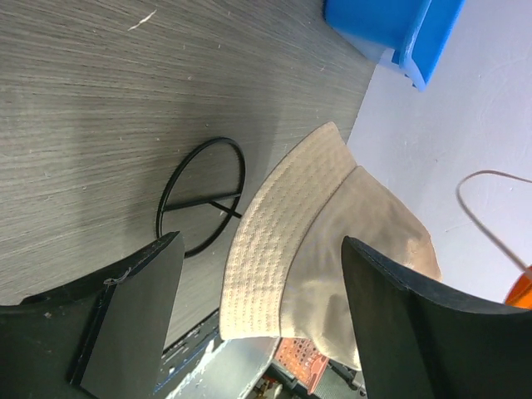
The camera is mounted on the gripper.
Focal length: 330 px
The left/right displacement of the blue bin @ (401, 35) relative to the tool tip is 15.1 cm to the right.
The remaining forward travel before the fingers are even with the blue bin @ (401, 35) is 28.7 cm.
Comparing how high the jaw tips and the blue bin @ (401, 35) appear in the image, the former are lower.
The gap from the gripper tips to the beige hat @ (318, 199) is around 11.5 cm.
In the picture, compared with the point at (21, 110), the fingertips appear lower.
